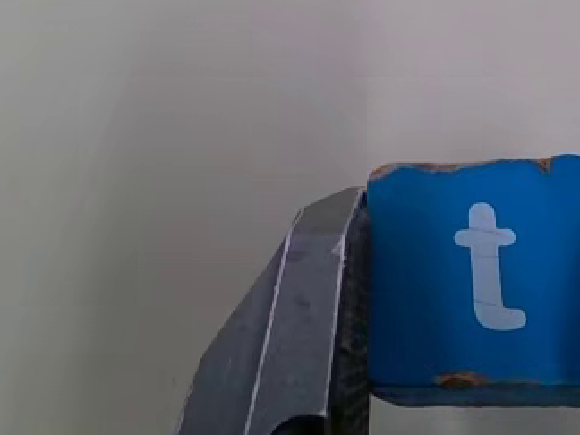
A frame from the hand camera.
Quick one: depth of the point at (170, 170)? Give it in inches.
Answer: I'd say 5.2 inches.
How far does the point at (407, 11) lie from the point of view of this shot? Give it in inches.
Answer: 5.6 inches from the camera.
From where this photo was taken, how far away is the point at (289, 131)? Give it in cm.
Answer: 13.3 centimetres from the camera.
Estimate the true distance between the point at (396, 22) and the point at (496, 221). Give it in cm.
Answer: Looks like 6.5 centimetres.
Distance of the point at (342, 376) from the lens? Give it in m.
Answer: Approximately 0.068 metres.
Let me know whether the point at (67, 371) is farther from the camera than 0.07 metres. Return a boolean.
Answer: True
